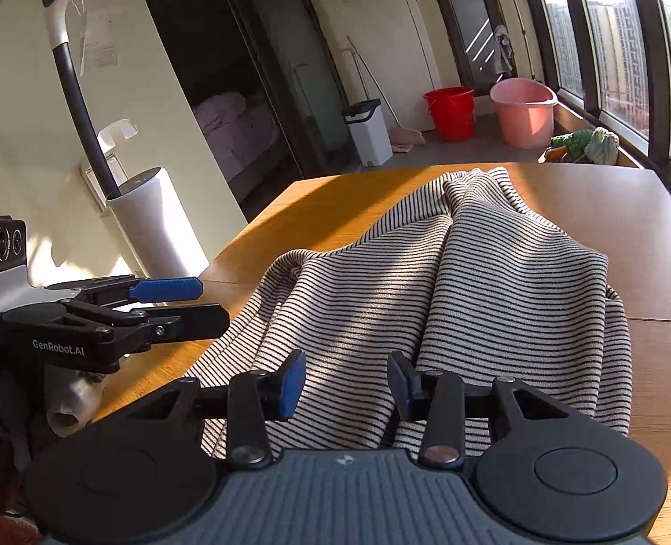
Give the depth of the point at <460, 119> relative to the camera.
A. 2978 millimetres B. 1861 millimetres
B
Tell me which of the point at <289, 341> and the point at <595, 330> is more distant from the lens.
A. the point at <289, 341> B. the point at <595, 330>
A
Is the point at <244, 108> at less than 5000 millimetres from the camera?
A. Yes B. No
A
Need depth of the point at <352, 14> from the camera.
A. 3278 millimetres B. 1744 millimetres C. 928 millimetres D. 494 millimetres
B
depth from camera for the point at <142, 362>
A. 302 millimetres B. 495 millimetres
A
